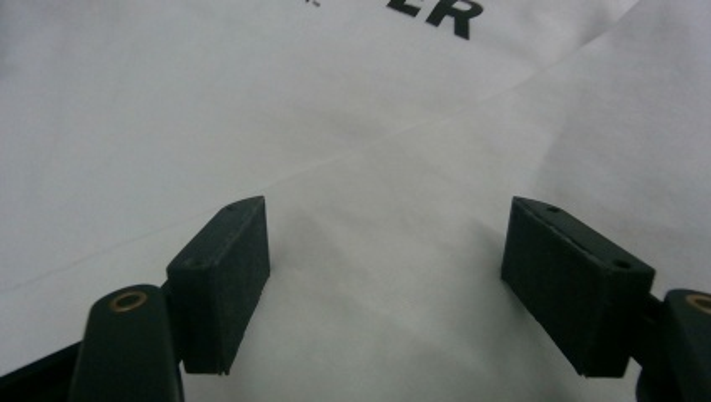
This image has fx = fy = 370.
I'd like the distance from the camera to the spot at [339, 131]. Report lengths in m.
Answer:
About 0.128 m.
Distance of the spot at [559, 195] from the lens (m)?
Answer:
0.114 m from the camera.
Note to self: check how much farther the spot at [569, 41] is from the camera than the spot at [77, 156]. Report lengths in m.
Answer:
Close to 0.022 m.
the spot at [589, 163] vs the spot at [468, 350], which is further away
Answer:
The spot at [589, 163], by depth.
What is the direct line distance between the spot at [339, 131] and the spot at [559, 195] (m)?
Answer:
Looks like 0.075 m.
